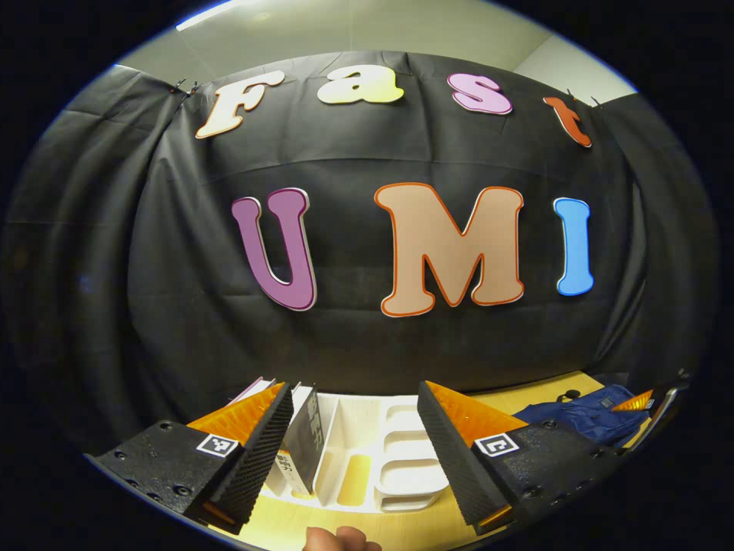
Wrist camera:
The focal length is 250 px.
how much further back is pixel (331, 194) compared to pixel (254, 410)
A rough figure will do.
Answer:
Approximately 45 centimeters
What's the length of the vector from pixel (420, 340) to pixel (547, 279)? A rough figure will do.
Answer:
Approximately 38 centimeters
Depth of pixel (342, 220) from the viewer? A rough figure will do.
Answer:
Approximately 55 centimeters
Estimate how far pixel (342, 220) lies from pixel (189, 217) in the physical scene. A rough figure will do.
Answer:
Approximately 50 centimeters
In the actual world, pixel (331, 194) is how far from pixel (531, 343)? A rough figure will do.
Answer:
Approximately 69 centimeters
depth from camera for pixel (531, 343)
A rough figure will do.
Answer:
Approximately 54 centimeters
